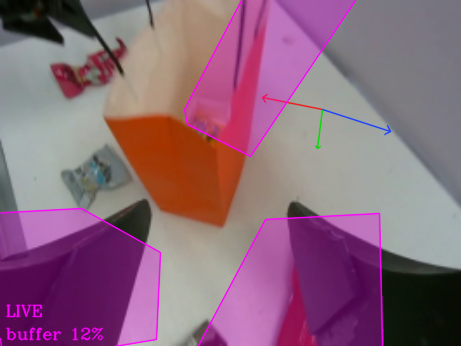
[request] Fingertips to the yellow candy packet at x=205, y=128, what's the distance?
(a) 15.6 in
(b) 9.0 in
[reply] a
